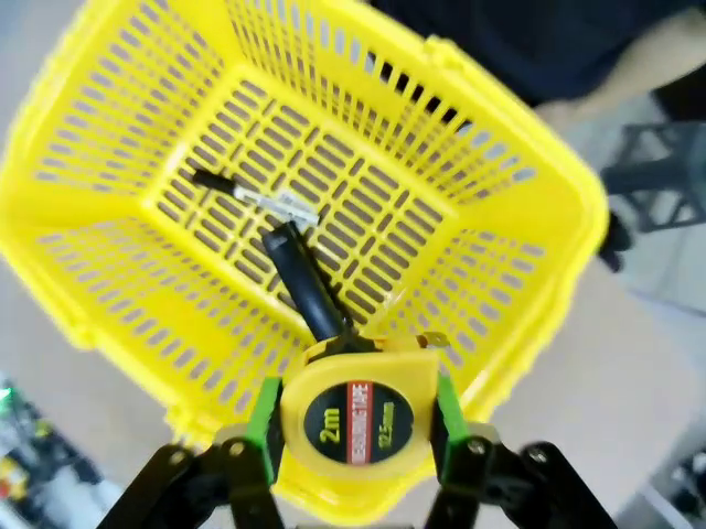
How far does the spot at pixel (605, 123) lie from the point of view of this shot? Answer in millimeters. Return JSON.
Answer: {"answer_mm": 1247}
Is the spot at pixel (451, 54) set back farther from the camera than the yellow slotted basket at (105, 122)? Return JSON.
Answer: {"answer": false}
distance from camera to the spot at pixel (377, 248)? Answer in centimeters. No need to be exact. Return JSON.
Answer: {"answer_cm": 39}
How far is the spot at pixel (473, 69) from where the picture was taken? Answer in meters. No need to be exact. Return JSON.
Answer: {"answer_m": 0.19}
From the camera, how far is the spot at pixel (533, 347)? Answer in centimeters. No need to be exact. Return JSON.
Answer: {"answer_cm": 20}
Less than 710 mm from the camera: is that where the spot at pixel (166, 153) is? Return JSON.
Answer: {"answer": true}
